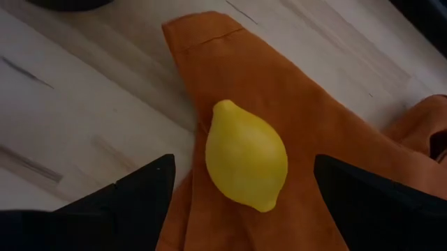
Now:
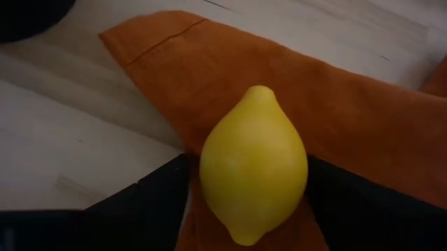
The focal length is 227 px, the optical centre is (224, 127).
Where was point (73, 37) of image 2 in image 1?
[122, 19]
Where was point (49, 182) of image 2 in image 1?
[87, 137]
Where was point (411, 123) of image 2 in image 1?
[365, 155]
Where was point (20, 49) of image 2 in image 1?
[76, 20]
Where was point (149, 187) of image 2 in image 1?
on the gripper
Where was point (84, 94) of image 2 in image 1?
[124, 71]
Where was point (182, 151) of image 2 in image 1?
[194, 135]
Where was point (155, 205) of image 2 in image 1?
on the gripper
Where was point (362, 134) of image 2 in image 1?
[331, 154]
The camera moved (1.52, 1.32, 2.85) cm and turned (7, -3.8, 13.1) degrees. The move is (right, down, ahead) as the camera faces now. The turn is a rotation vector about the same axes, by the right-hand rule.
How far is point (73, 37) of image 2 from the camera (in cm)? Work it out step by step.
Same point in image 1: (122, 19)
Lens distortion: small
Without the rotation = (122, 19) rotated by (-7, 3.8, -13.1) degrees = (126, 76)
Parallax in x = 126 - 73 = 53 px
Pixels from centre = 126 - 224 = -98 px
Depth = (focal length · move right - pixels from centre · move ahead) / parallax = (227 · 1.52 - (-98) · 2.85) / 53 = (345.04 - (-279.3)) / 53 = 624.34 / 53 = 11.8 cm
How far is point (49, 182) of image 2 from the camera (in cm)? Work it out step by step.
Same point in image 1: (87, 137)
Lens distortion: small
Without the rotation = (87, 137) rotated by (-7, 3.8, -13.1) degrees = (113, 193)
Parallax in x = 113 - 49 = 64 px
Pixels from centre = 113 - 224 = -111 px
Depth = (focal length · move right - pixels from centre · move ahead) / parallax = (227 · 1.52 - (-111) · 2.85) / 64 = (345.04 - (-316.35)) / 64 = 661.39 / 64 = 10.3 cm
